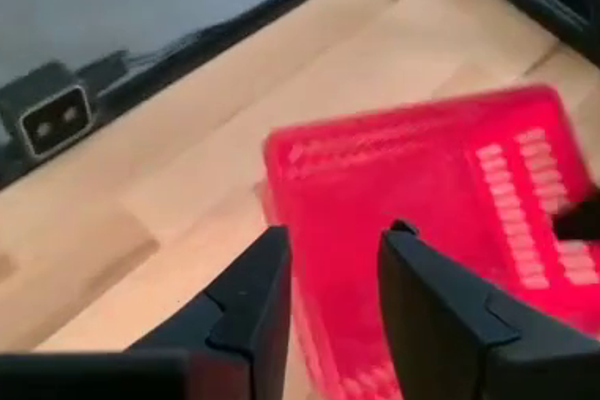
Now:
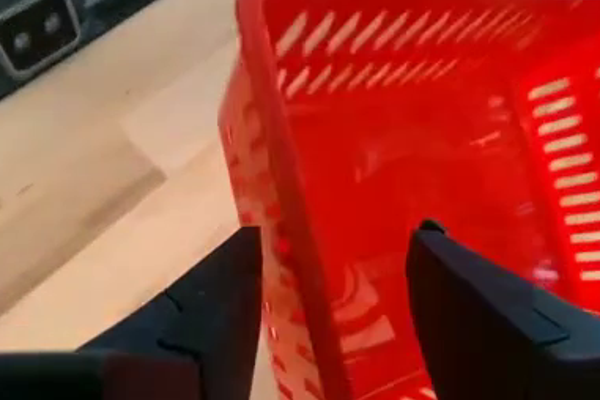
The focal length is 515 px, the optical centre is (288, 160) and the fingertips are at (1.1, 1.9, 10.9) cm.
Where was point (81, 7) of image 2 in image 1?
[93, 99]
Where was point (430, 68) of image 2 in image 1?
[391, 150]
